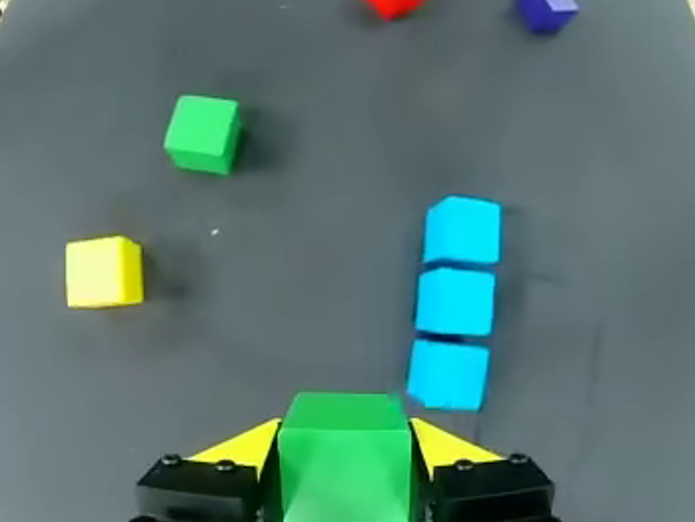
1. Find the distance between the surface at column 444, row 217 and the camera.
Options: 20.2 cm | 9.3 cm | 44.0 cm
20.2 cm
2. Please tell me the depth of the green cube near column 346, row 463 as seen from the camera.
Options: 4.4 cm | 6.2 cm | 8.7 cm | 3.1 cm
8.7 cm
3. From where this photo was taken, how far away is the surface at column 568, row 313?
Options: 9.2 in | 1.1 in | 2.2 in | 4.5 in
9.2 in
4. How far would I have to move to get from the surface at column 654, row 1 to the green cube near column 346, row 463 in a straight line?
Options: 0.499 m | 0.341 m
0.499 m
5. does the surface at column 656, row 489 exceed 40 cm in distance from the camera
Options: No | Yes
No
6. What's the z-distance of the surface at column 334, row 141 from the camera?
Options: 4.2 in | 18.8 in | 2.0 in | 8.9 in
8.9 in
